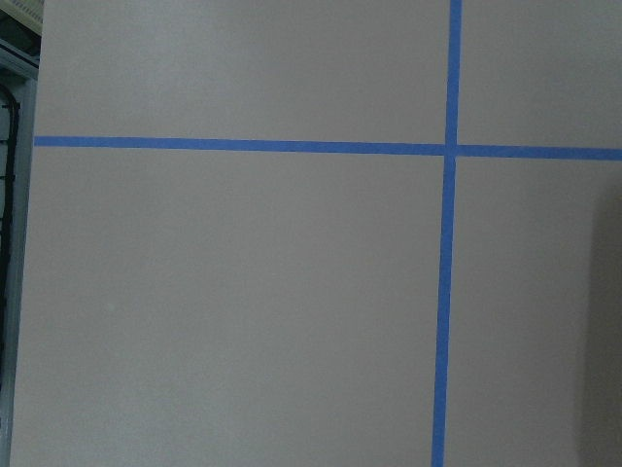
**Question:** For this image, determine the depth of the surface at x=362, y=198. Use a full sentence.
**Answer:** The surface at x=362, y=198 has a depth from the camera of 0.401 meters.

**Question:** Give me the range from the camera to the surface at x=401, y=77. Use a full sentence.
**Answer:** The camera is separated from the surface at x=401, y=77 by 0.400 meters.

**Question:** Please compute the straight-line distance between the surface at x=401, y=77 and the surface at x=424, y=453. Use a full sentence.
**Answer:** The distance from the surface at x=401, y=77 to the surface at x=424, y=453 is 0.328 meters.

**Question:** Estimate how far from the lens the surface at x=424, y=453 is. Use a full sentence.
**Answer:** In camera coordinates, the surface at x=424, y=453 has a depth of 0.386 meters.

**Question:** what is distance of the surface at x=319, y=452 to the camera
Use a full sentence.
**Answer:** The surface at x=319, y=452 is at a depth of 0.397 meters.

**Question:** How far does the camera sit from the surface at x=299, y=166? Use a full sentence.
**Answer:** The distance from the camera to the surface at x=299, y=166 comes out to 0.408 meters.

